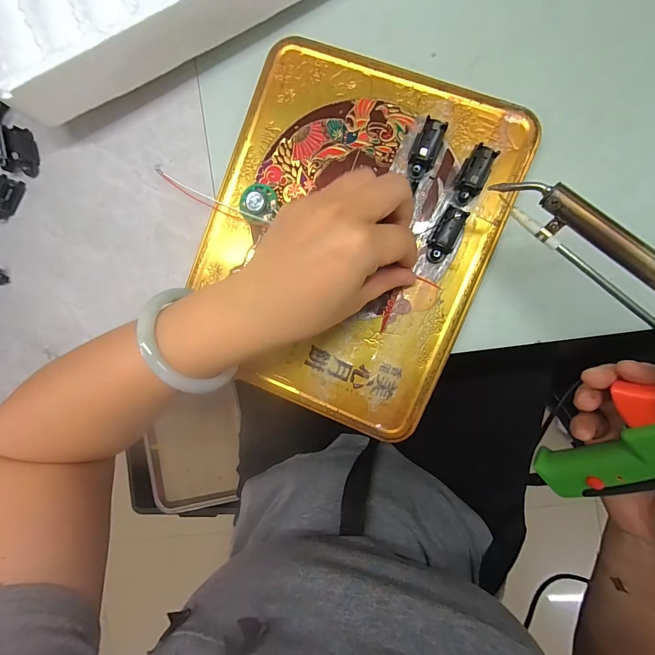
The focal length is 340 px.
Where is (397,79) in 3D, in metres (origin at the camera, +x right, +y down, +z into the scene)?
(0.047, -0.166, 0.228)

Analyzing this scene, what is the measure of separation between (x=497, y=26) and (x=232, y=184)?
0.681 ft

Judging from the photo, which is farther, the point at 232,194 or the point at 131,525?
the point at 131,525

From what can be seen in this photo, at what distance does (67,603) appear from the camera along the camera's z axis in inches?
7.05

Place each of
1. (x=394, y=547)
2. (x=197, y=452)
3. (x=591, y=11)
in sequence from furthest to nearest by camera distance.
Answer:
(x=197, y=452)
(x=394, y=547)
(x=591, y=11)

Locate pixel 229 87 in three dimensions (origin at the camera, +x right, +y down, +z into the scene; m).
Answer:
(-0.073, -0.178, 0.253)

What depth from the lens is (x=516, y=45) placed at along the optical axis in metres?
0.229

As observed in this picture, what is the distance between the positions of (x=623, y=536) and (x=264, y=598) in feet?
0.797

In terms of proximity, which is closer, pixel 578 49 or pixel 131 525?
pixel 578 49

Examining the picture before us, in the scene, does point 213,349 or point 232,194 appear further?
point 232,194

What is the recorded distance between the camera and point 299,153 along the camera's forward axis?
23.8 centimetres

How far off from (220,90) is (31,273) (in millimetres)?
221

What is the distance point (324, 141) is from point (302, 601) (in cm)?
30.2

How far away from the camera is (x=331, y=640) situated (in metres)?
0.204

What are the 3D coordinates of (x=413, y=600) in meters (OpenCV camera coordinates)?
(0.055, 0.174, 0.217)

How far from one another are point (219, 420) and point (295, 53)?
0.779 m

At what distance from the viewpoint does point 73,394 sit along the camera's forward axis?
0.214 m

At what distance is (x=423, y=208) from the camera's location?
22.9cm

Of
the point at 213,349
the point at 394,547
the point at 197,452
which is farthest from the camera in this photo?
the point at 197,452

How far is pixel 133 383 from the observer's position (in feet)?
0.766

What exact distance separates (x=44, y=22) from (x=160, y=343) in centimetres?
23.6

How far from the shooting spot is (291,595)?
0.710ft

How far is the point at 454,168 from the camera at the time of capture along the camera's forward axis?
8.90 inches
